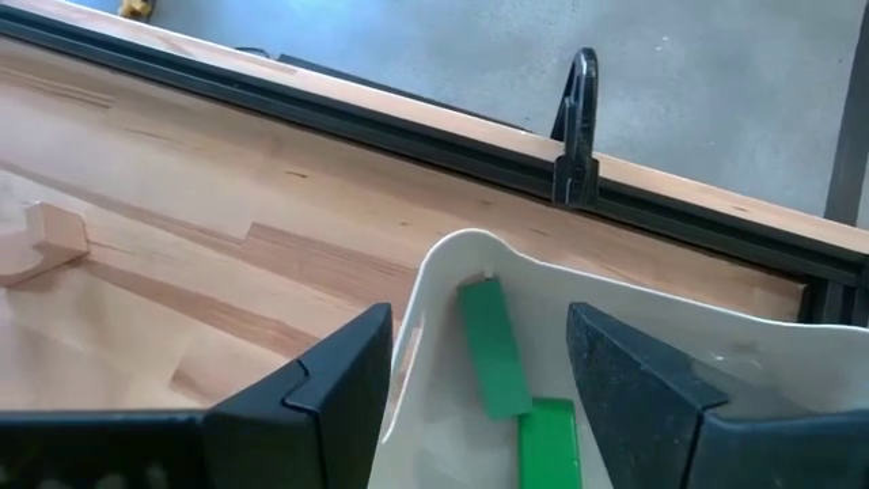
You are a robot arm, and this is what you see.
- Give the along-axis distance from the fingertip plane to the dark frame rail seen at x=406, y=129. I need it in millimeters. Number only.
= 199
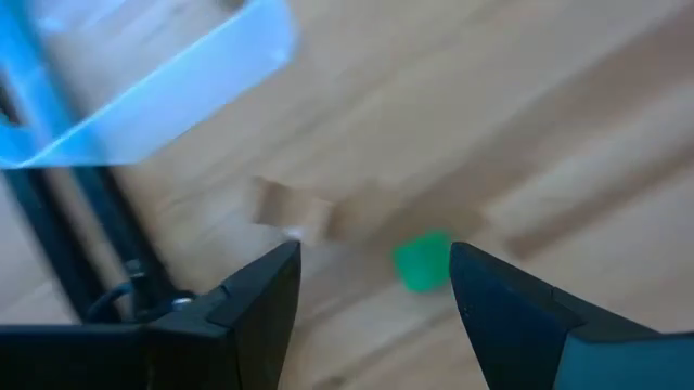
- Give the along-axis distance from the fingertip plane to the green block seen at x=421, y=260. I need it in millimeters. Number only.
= 103
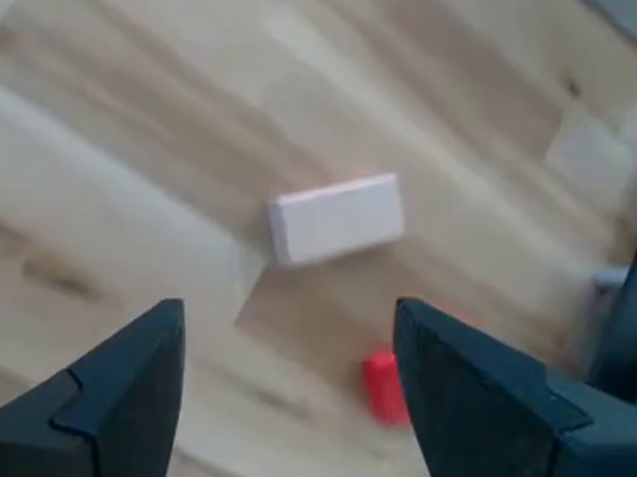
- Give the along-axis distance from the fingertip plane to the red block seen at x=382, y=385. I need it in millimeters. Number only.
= 119
